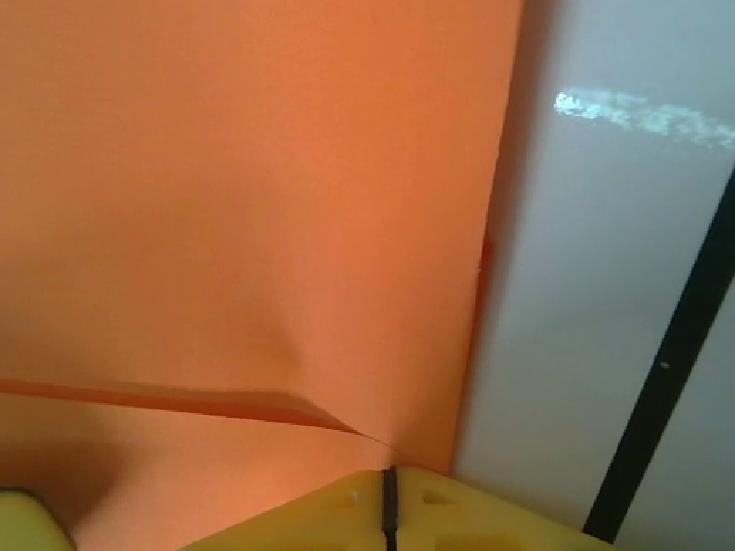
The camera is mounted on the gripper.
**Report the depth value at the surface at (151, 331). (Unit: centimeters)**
approx. 10.5 cm

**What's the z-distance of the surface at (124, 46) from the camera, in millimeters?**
approx. 94 mm

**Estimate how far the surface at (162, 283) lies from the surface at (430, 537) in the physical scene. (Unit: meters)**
approx. 0.064 m

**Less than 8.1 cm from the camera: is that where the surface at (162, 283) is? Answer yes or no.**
no

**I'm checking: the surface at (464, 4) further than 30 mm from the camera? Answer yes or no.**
yes

